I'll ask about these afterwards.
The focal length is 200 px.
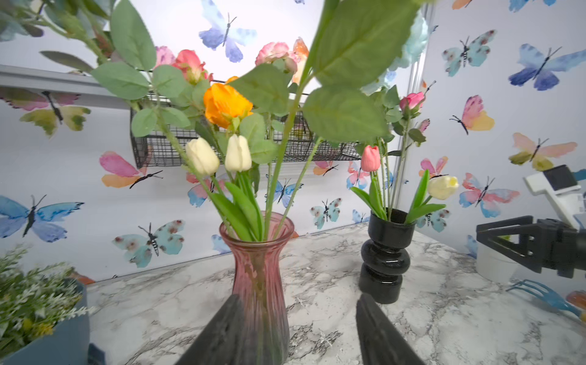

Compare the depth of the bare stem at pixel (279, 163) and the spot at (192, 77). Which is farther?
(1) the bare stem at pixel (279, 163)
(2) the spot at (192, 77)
2
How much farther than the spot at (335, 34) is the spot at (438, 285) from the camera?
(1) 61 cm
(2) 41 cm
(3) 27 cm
2
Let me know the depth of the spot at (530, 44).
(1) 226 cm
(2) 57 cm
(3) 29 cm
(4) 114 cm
2
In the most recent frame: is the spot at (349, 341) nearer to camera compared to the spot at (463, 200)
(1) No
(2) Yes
2
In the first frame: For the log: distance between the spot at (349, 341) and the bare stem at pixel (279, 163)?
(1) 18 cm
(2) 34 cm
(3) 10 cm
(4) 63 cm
2
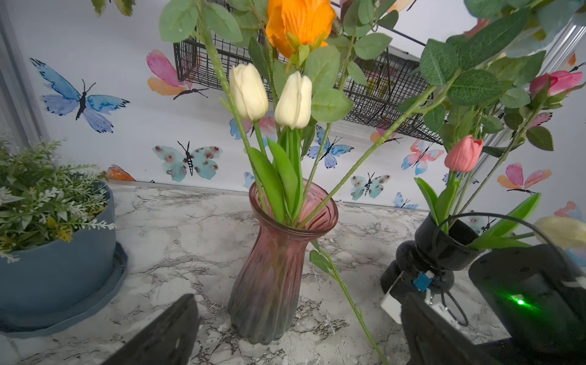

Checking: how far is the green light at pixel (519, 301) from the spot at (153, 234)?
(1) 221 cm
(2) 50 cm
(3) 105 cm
2
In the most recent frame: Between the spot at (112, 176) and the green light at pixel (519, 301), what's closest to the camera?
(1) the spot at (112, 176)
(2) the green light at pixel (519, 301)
2
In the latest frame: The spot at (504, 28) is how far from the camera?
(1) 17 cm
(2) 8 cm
1
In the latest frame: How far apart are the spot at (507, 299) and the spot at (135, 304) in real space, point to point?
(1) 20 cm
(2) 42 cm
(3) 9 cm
2
